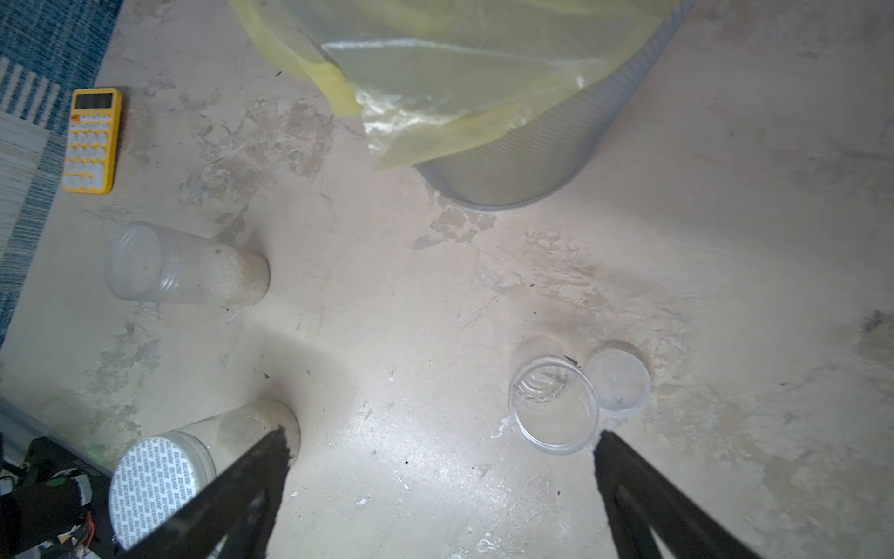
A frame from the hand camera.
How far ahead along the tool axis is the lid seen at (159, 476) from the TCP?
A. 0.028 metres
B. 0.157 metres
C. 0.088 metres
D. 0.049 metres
C
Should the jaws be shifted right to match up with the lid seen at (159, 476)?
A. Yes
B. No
B
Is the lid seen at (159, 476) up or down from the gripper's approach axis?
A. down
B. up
A
